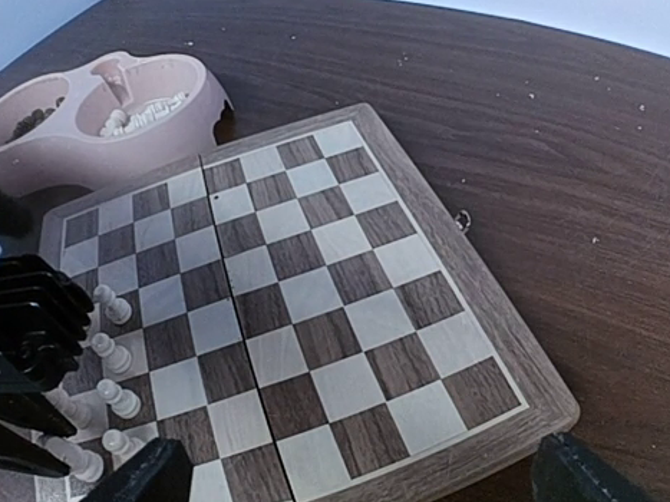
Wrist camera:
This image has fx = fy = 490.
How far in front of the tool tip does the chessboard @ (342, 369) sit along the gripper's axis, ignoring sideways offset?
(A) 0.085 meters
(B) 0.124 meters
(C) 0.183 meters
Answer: (B)
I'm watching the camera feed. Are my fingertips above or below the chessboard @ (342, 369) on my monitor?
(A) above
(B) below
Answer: (B)
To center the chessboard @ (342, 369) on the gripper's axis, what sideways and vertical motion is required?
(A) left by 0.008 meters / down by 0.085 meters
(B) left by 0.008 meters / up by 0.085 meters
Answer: (A)
